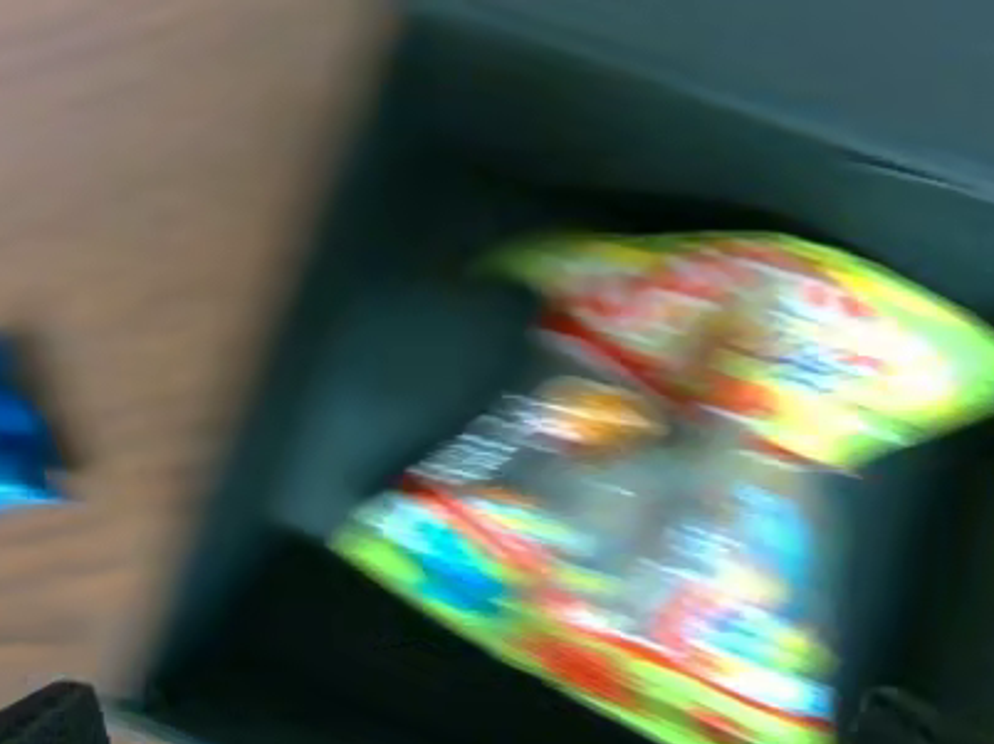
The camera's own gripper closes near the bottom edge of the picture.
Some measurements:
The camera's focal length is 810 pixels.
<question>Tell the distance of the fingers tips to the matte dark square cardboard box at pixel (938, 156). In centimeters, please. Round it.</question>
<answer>16 cm</answer>
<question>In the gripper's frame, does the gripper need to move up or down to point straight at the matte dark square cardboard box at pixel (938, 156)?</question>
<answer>up</answer>
